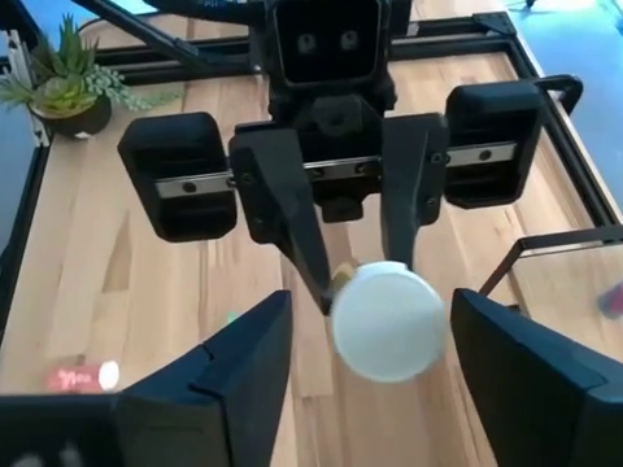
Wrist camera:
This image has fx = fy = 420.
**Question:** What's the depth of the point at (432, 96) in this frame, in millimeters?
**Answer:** ~647 mm

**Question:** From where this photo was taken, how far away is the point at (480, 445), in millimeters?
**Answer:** ~408 mm

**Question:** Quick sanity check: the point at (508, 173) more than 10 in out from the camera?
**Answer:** no

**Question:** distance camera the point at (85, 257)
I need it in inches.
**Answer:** ~21.1 in

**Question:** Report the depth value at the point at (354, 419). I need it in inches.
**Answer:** ~16.8 in

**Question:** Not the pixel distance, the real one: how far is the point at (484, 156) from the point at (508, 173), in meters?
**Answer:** ~0.014 m

